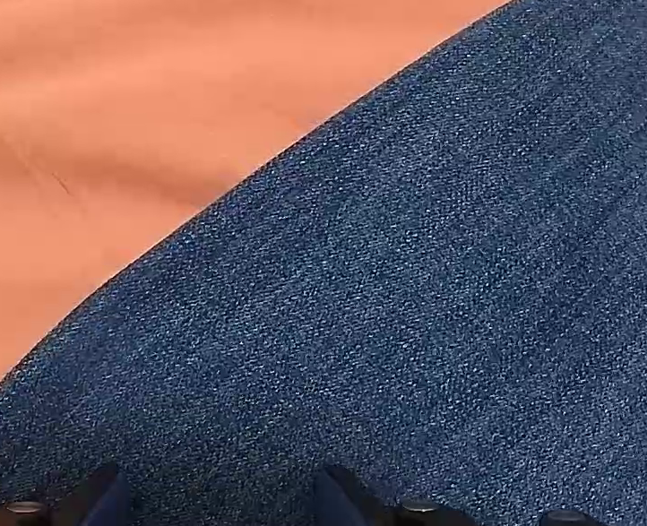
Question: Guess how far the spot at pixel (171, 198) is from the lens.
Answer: 18.6 centimetres

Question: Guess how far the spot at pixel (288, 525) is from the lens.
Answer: 13.6 centimetres

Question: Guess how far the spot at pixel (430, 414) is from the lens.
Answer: 14.5 centimetres

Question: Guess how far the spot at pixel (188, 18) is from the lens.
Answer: 21.2 centimetres

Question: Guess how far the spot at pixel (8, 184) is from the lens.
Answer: 19.1 centimetres

